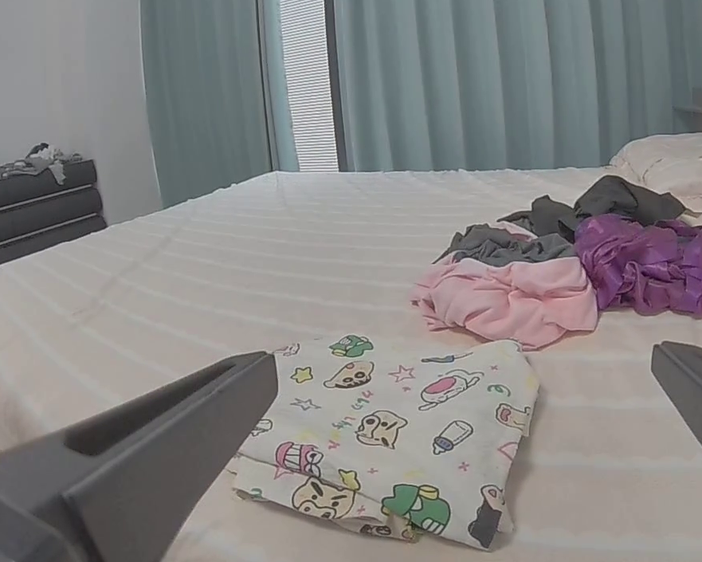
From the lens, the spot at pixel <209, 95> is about 2.4 m away.
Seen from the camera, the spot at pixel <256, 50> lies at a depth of 2.1 m.
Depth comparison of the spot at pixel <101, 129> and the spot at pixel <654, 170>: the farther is the spot at pixel <101, 129>.
